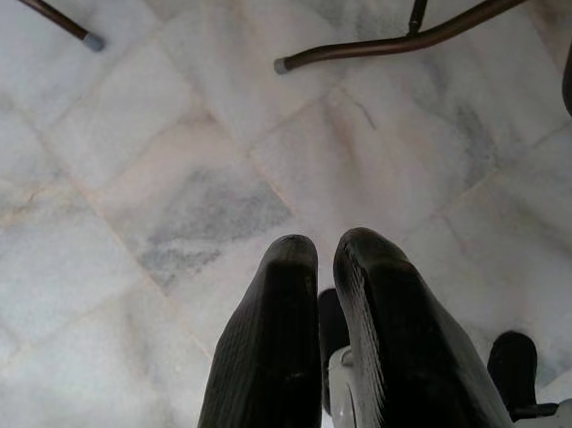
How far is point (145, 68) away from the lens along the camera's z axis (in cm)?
72.1

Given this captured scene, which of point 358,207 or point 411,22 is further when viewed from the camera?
point 358,207

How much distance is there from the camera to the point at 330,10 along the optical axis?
2.383ft

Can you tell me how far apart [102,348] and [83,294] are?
0.310 ft

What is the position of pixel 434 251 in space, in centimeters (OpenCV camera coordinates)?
(24.4, 6.1, 65.9)

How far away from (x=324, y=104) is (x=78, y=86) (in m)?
0.431

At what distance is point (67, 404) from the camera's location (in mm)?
652

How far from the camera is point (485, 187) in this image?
26.42 inches

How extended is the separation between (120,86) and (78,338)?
433 mm

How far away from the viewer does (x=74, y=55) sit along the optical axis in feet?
2.395

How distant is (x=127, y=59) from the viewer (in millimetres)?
725

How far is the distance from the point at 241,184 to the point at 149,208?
0.519 ft

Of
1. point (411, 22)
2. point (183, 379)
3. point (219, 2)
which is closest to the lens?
point (411, 22)

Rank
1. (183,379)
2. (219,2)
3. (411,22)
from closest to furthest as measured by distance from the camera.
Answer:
(411,22)
(183,379)
(219,2)

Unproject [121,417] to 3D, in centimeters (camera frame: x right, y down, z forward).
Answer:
(-26.2, 32.4, 64.6)

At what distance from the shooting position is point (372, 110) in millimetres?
695

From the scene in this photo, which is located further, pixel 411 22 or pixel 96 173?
pixel 96 173

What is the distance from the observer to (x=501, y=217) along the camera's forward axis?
66.3 cm

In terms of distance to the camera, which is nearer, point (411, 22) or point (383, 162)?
point (411, 22)

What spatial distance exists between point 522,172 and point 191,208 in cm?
56.0

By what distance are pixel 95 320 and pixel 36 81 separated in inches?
16.95

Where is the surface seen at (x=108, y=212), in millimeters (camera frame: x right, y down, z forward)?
(-299, -2, 689)

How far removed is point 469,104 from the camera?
693 millimetres
